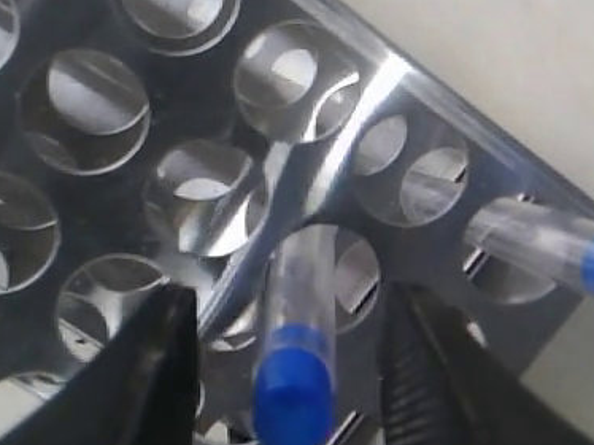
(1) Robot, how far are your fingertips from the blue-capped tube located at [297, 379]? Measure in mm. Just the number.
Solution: 12
